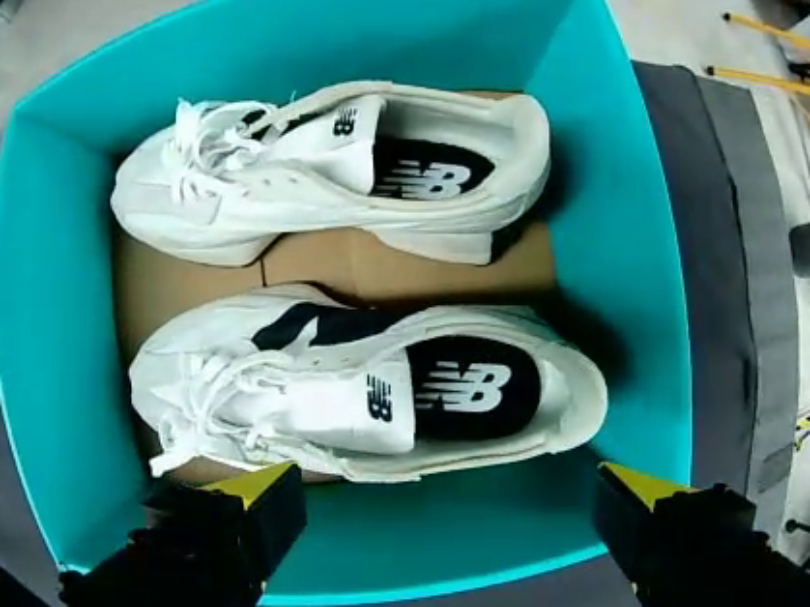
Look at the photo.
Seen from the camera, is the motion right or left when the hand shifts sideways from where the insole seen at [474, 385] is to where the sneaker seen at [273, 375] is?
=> left
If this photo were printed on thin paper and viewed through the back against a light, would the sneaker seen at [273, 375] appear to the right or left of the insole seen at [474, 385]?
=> right
